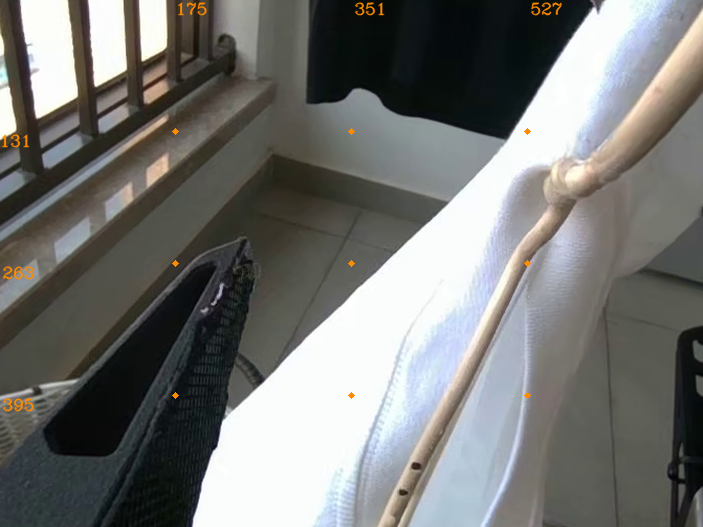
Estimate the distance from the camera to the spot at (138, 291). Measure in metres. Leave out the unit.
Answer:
1.18
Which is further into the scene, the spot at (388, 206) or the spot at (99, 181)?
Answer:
spot at (388, 206)
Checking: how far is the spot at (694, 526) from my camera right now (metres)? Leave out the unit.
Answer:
0.46
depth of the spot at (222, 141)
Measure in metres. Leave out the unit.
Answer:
1.31
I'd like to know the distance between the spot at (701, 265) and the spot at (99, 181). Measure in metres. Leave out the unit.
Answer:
1.30
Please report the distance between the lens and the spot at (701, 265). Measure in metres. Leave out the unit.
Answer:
1.54
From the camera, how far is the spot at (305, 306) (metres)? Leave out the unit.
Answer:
1.35
